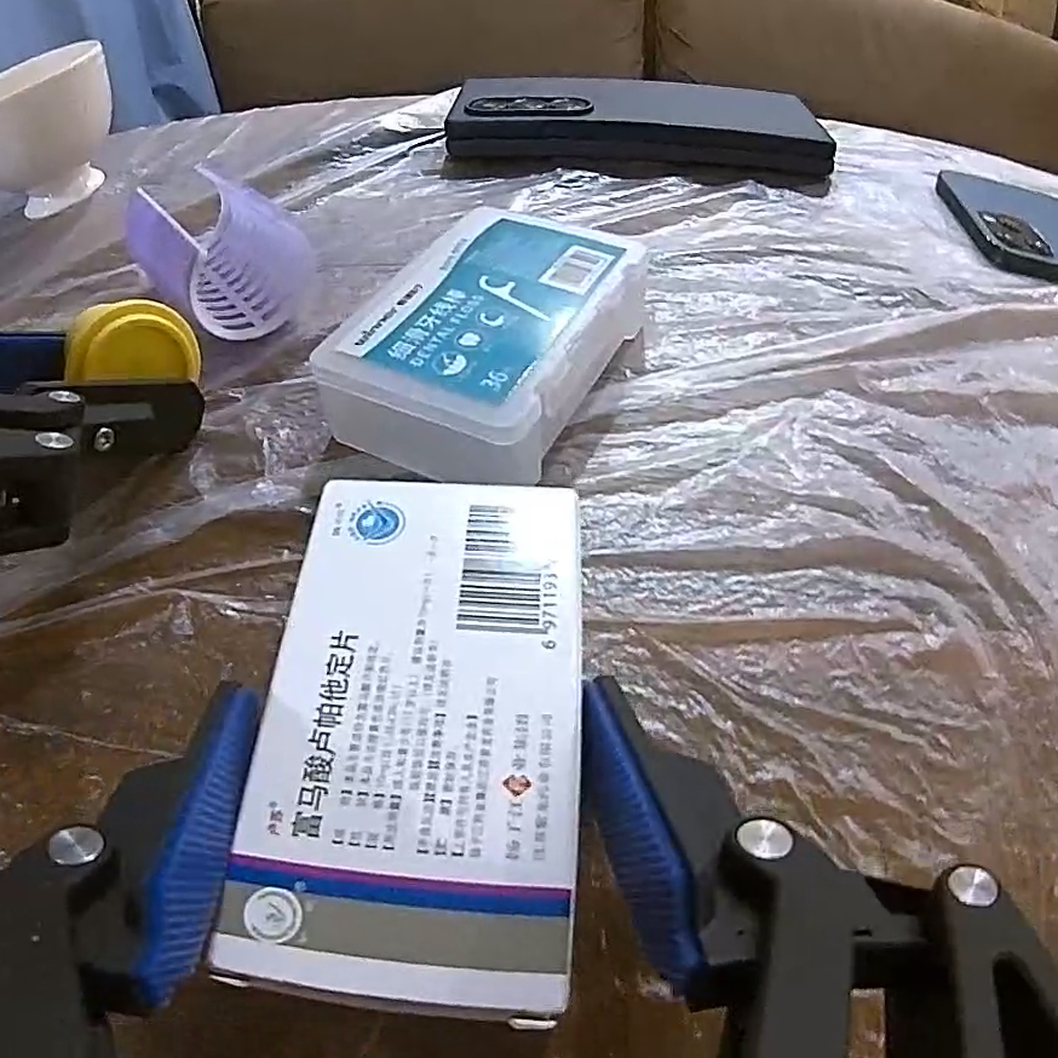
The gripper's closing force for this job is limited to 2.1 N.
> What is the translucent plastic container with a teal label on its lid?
It is a box of dental floss picks.
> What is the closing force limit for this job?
2.1 N
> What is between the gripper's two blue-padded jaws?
A white medicine box
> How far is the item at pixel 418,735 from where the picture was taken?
approximately 10.9cm
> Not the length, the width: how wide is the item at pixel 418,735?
approximately 4.9cm
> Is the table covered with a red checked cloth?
No, it is covered with a clear plastic sheet.
